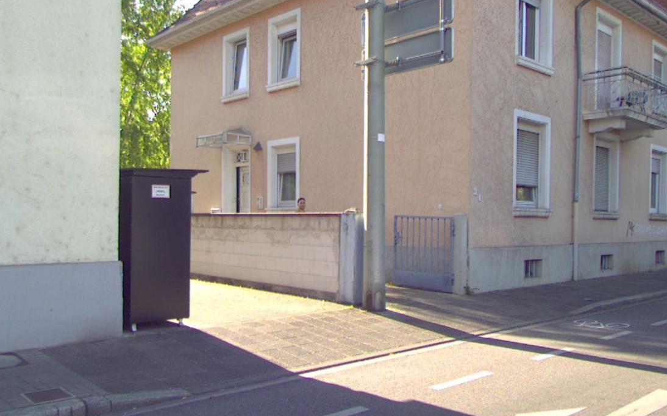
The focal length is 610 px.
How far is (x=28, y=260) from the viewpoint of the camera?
6.23 metres

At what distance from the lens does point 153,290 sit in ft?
24.0

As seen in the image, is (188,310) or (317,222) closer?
(188,310)

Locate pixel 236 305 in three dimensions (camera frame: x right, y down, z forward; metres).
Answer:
(-1.52, 1.46, 9.32)

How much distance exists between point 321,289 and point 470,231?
3.67m

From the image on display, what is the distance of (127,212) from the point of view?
7.34 m

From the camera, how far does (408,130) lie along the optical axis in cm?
1360

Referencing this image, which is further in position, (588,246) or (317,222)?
(588,246)

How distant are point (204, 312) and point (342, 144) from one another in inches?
288

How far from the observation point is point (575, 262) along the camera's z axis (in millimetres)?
15731

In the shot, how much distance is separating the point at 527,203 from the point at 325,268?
6275 mm

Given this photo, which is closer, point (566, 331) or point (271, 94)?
point (566, 331)

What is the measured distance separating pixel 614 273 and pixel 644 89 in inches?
183

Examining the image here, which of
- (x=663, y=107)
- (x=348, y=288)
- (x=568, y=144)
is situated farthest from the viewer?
(x=663, y=107)

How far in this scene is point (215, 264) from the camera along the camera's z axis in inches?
502

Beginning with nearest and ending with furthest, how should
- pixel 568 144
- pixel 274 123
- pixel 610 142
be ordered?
pixel 568 144, pixel 274 123, pixel 610 142

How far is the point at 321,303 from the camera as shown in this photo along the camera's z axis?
31.7 feet

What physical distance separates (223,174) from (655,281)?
1182 cm

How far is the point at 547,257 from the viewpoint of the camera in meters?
14.7

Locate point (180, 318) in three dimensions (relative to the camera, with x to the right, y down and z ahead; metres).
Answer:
(-2.02, 1.41, 7.79)

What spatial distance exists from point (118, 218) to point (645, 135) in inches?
674

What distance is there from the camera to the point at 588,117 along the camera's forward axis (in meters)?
16.3

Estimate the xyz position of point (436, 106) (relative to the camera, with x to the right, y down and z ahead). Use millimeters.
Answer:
(2122, -2056, 13078)
